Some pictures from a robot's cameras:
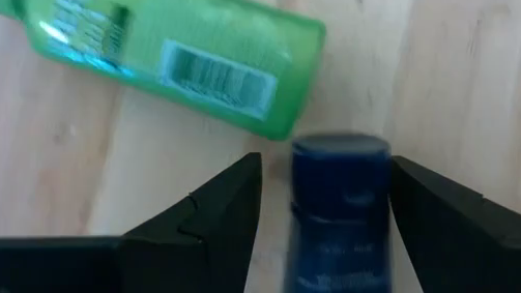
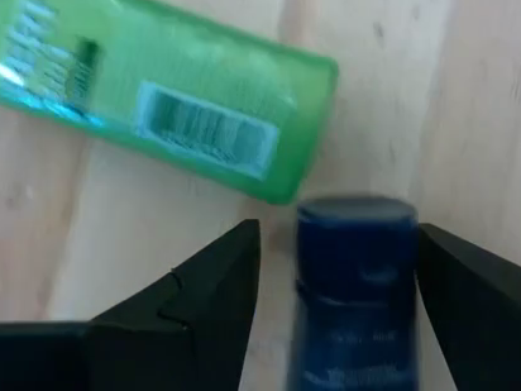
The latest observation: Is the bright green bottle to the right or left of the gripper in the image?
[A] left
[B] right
A

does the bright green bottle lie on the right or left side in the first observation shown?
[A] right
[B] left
B

